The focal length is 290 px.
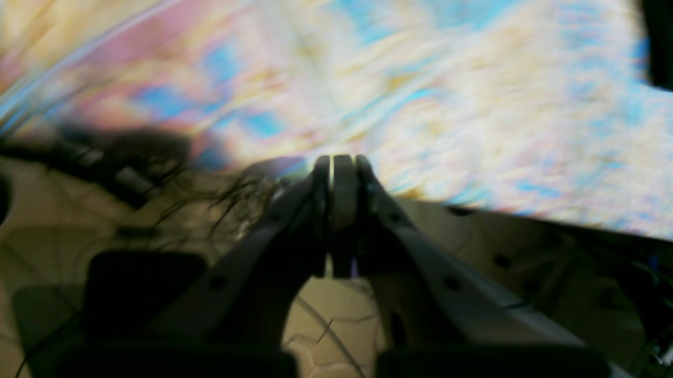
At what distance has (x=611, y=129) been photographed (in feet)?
0.880

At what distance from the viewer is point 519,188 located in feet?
0.764

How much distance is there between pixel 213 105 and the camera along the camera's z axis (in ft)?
0.419

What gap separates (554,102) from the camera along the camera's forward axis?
0.222 meters

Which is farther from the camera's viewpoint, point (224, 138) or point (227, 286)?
point (224, 138)

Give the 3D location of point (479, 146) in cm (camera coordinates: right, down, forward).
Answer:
(9.7, -3.2, 20.2)

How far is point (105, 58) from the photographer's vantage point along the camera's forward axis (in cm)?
10.8

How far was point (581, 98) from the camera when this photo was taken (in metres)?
0.235

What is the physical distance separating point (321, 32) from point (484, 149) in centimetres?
13.9

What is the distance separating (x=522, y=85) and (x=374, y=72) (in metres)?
0.121

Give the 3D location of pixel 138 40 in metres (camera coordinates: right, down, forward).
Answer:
(-0.080, -0.059, 0.110)

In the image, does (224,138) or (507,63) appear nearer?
(224,138)

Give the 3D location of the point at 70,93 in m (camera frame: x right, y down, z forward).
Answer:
(-0.103, -0.038, 0.107)

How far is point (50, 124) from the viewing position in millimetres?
108

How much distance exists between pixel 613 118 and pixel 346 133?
0.905 ft

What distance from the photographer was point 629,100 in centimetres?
26.8

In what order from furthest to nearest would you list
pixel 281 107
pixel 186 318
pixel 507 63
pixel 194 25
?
pixel 507 63
pixel 281 107
pixel 194 25
pixel 186 318

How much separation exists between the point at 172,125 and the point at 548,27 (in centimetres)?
24.7

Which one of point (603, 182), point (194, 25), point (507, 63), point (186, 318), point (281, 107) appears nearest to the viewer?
point (186, 318)

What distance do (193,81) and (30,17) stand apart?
0.174 ft

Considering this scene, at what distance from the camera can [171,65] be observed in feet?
0.385

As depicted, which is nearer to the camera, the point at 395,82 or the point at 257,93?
the point at 257,93

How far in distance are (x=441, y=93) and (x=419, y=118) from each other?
0.073 ft
